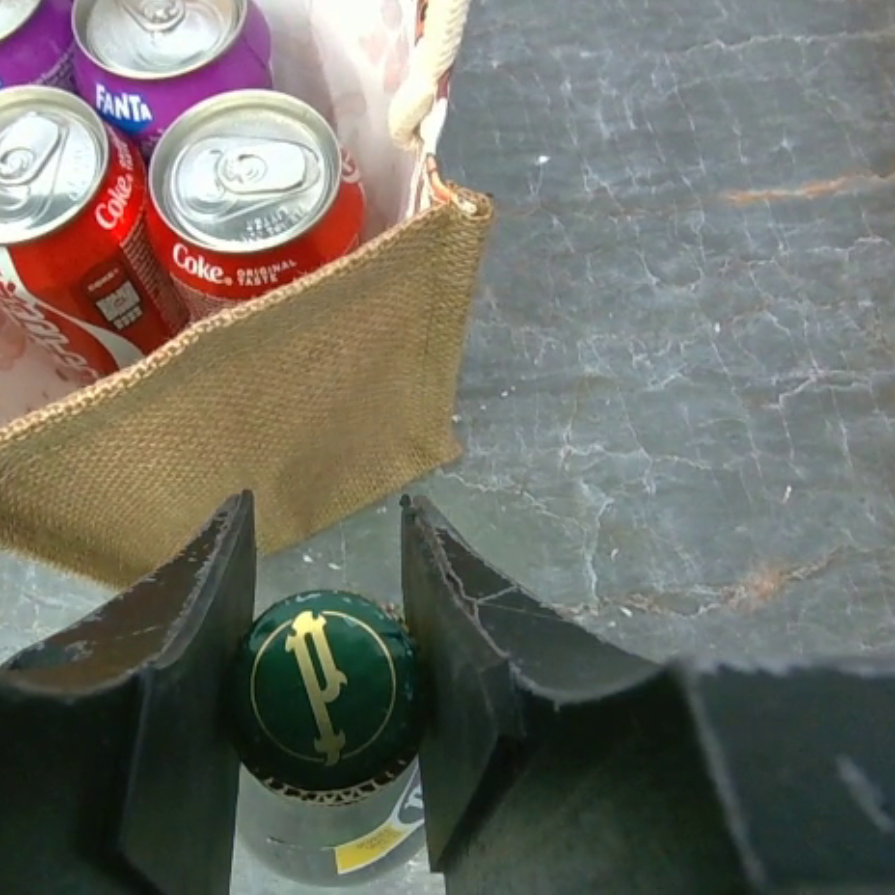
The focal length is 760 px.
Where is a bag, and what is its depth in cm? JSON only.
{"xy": [307, 398], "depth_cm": 19.6}
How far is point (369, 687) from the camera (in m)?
0.103
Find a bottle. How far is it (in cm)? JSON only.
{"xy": [325, 681], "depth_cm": 10.3}
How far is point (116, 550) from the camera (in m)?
0.219
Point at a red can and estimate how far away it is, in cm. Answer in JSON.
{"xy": [37, 191], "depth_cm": 21.1}
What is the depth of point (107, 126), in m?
0.222
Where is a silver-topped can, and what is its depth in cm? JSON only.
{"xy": [166, 37], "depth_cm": 22.8}
